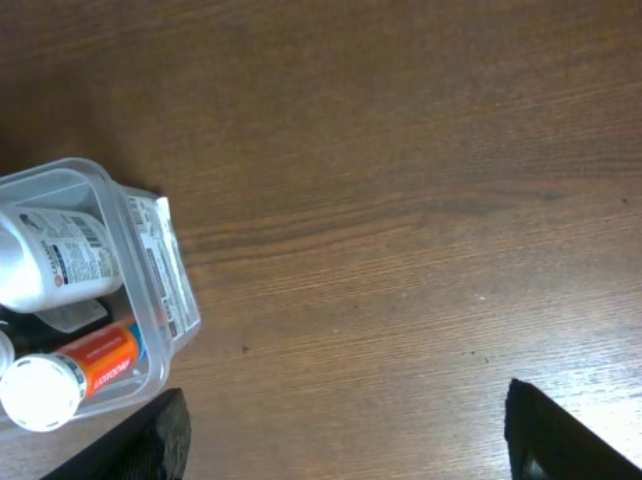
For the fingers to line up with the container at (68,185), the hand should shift 140mm to the left.
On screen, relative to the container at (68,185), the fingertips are lower.
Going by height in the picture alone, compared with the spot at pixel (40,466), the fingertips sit higher.
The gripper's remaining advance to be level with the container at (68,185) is 159mm.
